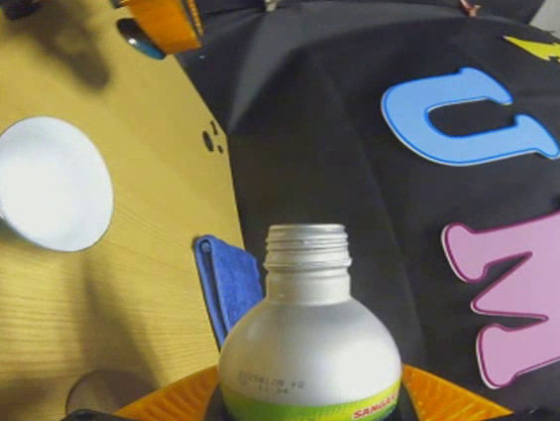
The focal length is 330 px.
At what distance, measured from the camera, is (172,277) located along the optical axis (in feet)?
1.00

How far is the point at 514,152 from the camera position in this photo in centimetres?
44.1

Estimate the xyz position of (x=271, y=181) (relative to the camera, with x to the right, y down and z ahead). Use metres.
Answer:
(-0.017, -0.062, 0.584)

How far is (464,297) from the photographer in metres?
0.42

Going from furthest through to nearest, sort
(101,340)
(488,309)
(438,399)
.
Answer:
(488,309) → (101,340) → (438,399)

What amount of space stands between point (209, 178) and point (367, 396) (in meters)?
0.46

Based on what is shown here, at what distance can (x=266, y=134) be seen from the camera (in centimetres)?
60.5

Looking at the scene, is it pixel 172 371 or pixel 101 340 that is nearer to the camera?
pixel 101 340

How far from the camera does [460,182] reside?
1.523 feet

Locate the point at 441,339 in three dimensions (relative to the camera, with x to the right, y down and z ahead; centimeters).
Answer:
(25.4, 22.6, 41.0)

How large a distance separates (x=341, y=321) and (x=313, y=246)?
0.086ft

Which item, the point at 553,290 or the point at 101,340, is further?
the point at 553,290

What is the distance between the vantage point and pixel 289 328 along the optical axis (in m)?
0.08

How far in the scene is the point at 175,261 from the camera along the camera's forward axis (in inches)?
12.65

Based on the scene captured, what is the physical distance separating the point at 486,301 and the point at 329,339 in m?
0.46

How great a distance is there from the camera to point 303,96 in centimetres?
57.9

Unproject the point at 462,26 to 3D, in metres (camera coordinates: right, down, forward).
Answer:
(0.348, -0.446, 0.456)

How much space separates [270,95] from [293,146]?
0.14 m

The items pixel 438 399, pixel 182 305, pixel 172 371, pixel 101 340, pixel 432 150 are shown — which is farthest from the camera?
pixel 432 150

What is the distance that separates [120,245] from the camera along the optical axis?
241 mm

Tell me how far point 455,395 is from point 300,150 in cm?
53.8

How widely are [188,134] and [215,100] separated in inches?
8.77

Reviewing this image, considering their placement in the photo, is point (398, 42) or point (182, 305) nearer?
point (182, 305)
